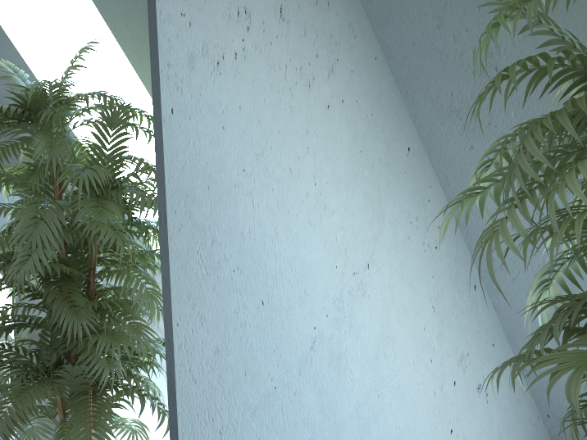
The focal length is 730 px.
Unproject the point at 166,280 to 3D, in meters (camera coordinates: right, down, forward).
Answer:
(-0.29, 0.14, 1.66)

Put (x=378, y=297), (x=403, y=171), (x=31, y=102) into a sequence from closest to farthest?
1. (x=31, y=102)
2. (x=378, y=297)
3. (x=403, y=171)

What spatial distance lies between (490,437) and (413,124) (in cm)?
121

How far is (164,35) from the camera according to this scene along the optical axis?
1698mm

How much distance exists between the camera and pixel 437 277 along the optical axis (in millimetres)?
2478

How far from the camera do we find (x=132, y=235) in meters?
1.61

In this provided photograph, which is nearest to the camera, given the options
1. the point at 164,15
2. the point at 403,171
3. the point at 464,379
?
the point at 164,15

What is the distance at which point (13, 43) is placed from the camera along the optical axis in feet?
4.75

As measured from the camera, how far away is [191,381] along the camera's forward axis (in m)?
1.67

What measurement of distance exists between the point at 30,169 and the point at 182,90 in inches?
16.8

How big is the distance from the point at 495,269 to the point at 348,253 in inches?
30.3

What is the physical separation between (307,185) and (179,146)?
448 millimetres

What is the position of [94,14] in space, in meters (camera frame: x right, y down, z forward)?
(-0.42, -0.44, 1.59)

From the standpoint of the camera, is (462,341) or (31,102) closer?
(31,102)

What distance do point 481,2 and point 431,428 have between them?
1349mm

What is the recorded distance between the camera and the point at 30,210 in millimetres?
1441

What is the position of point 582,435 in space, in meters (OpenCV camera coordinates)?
(1.19, 0.89, 2.93)

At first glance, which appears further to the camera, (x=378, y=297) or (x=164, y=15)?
(x=378, y=297)

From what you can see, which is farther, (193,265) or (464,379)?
(464,379)

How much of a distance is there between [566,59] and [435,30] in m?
0.76

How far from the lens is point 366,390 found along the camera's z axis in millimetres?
2145

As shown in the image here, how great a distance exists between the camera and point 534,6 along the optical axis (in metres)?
1.32

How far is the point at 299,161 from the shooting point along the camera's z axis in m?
2.01
